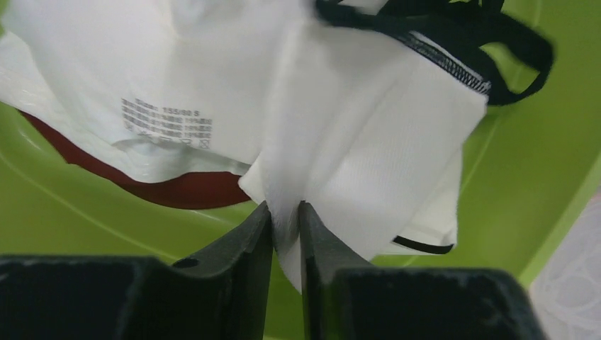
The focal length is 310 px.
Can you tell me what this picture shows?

A dark gripper is pinching a piece of white fabric above a green container that holds more white material, something dark red and a black strap or band.

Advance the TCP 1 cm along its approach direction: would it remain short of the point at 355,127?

yep

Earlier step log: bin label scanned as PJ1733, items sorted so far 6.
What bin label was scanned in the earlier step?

The bin label was scanned as PJ1733.

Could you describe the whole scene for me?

A black two-fingered gripper at the bottom of the view is holding a fold of white cloth over a bright green container. Around it are a white item with lines of small printed text, a dark red item partly covered by it, and a looped black strap or band at the top. A pale patterned surface is visible outside the container at the lower right.

